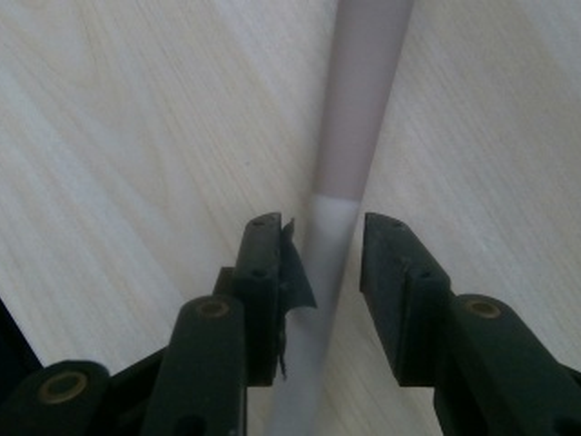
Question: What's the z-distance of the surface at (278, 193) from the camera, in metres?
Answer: 0.127 m.

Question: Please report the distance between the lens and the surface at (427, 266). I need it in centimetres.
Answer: 7.3 cm.

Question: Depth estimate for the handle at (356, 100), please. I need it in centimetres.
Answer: 8.8 cm.

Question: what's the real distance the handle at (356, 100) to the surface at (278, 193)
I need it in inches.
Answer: 1.8 in.

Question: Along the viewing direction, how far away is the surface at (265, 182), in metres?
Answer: 0.127 m.

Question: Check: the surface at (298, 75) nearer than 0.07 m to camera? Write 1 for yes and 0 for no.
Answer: 0

